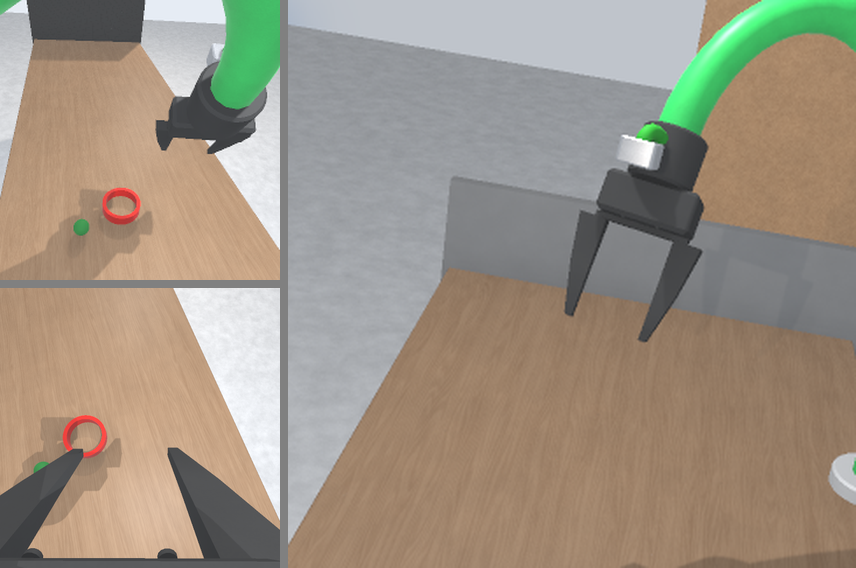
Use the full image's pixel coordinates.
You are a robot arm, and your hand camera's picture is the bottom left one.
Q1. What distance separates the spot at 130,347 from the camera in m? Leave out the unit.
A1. 0.503

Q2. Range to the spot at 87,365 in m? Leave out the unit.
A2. 0.482

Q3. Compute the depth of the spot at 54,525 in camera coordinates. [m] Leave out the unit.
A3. 0.372

